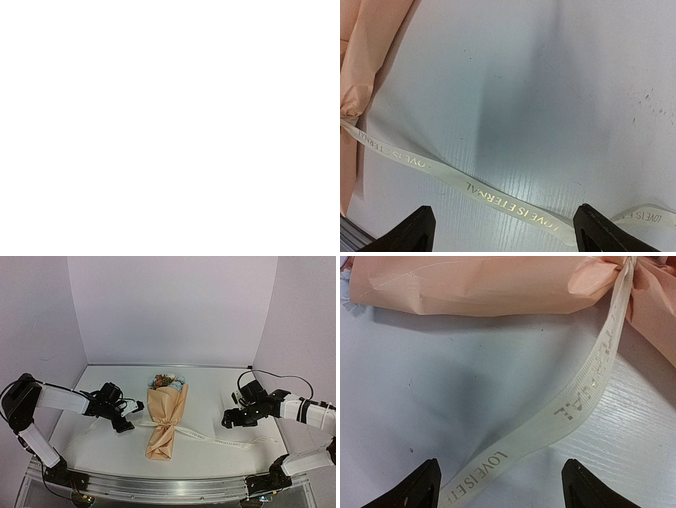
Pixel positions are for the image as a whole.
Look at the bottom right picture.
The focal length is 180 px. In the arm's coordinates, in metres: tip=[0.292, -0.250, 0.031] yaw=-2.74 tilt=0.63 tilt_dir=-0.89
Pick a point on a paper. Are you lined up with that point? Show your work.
Paper: pixel (487, 282)
Going straight down, the gripper lands at: (512, 455)
Offset right in the picture ≈ -0.004 m
Offset up in the picture ≈ 0.103 m
Picture right, in the arm's axes = (cos(yaw), sin(yaw)) = (cos(-2.74), sin(-2.74)) = (-0.920, -0.391)
Picture up, in the arm's axes = (-sin(yaw), cos(yaw)) = (0.391, -0.920)
Move = offset right × picture right + offset up × picture up = -0.004 × (-0.920, -0.391) + 0.103 × (0.391, -0.920) = (0.044, -0.093) m
Target = tip + move = (0.292, -0.250) + (0.044, -0.093) = (0.336, -0.343) m
Distance to move = √(0.044² + (-0.093)²) = 0.103 m
Lined up (within 0.02 m)? 0.103 ≥ 0.02, so no
